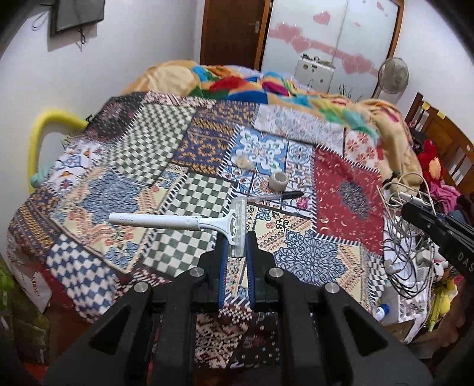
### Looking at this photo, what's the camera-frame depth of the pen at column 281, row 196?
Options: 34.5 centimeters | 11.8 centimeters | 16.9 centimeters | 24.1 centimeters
34.5 centimeters

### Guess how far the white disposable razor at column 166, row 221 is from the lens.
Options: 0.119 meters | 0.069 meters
0.119 meters

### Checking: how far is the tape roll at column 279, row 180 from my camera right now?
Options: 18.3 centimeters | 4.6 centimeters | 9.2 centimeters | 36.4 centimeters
36.4 centimeters

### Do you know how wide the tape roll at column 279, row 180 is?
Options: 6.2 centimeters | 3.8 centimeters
3.8 centimeters

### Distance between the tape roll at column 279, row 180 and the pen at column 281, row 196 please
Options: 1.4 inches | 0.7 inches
1.4 inches

